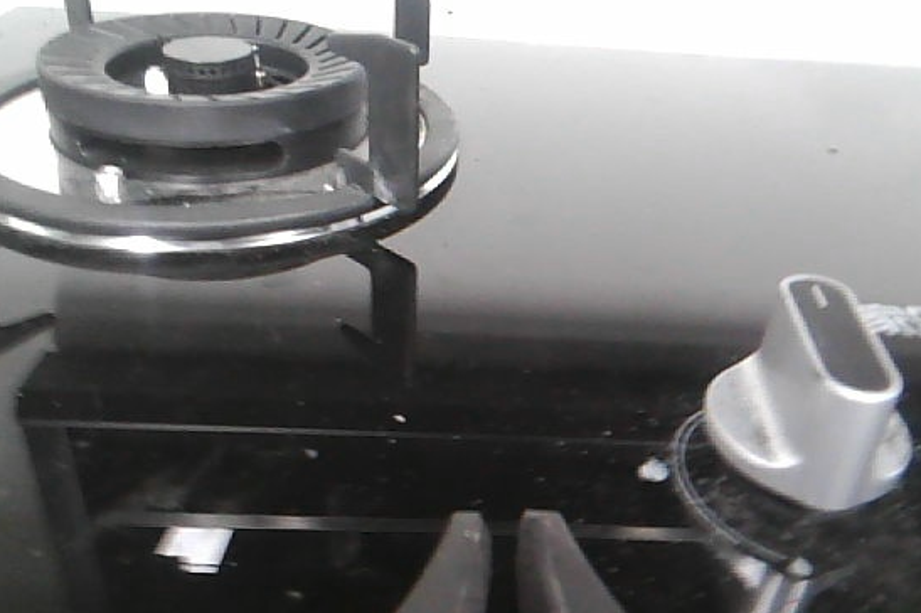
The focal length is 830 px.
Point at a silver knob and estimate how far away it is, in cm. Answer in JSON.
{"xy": [803, 416], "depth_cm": 16.2}
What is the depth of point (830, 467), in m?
0.161
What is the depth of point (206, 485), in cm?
18.5
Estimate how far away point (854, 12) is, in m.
0.570
